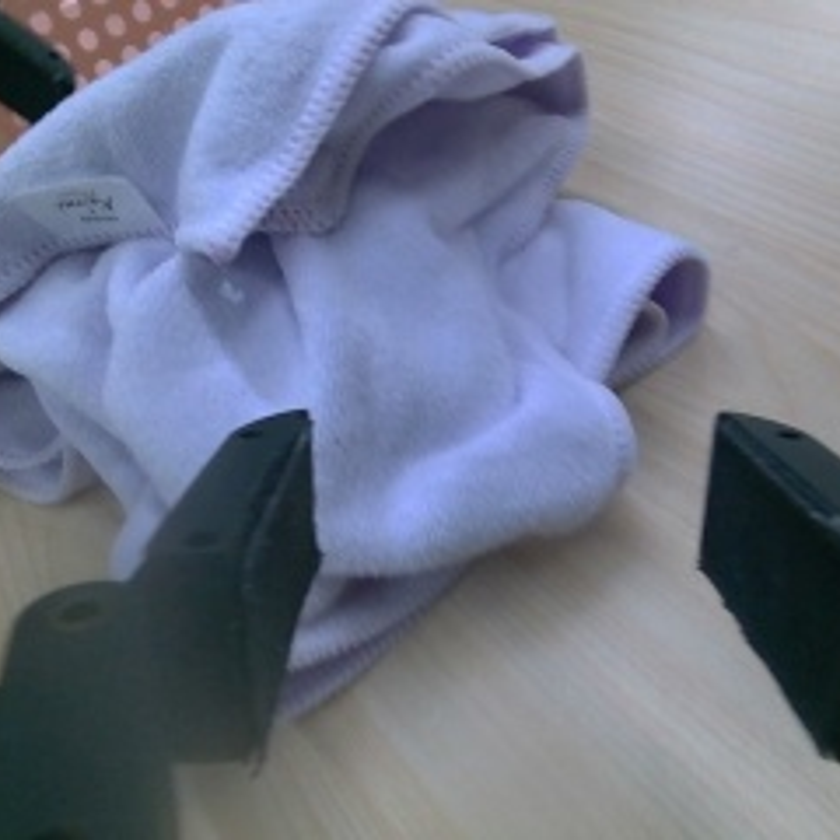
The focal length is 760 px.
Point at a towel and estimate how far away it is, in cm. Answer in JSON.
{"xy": [316, 299], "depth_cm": 17.1}
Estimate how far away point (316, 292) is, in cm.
17.2
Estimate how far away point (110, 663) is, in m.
0.061
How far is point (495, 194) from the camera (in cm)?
20.2
